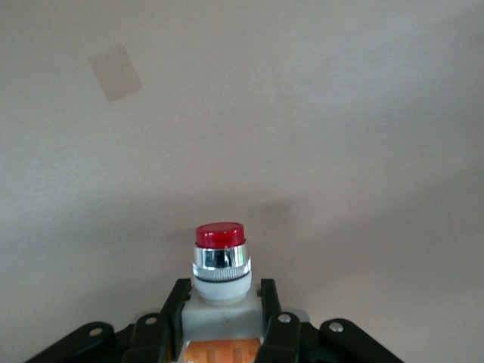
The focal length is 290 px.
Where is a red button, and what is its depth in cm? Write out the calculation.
Position in the image: (222, 234)
Endpoints: (196, 235), (243, 235)
Apparent size = 243 - 196 = 47 px
True size ≈ 2.3 cm
Depth = focal length * true size / apparent size = 290 * 2.3 / 47 = 14.2 cm
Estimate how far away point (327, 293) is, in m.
0.201
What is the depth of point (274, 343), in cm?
9.6
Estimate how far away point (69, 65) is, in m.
0.179
